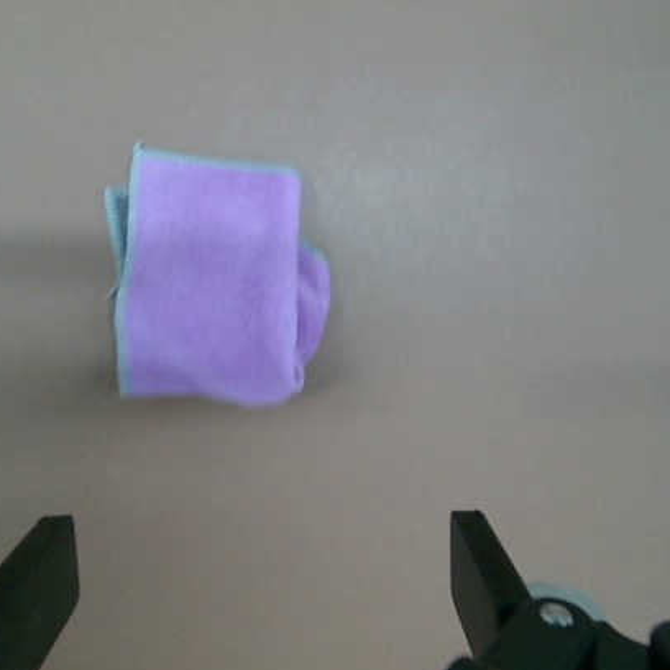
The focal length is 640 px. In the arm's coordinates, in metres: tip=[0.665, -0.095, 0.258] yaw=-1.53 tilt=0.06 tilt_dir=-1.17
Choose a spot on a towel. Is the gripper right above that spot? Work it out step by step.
Towel: pixel (222, 294)
Going straight down, the gripper lands at: (266, 348)
Gap right in the image ≈ -0.028 m
Gap up in the image ≈ 0.034 m
Image right, in the arm's axes = (cos(yaw), sin(yaw)) = (cos(-1.53), sin(-1.53)) = (0.041, -0.999)
Image up, in the arm's axes = (-sin(yaw), cos(yaw)) = (0.999, 0.041)
Move = gap right * image right + gap up * image up = -0.028 * (0.041, -0.999) + 0.034 * (0.999, 0.041) = (0.033, 0.029) m
New position = tip + move = (0.665, -0.095) + (0.033, 0.029) = (0.698, -0.066) m
Distance to move = sqrt(0.033^2 + 0.029^2) = 0.044 m
Lined up (within 0.02 m)? 0.044 >= 0.02, so no
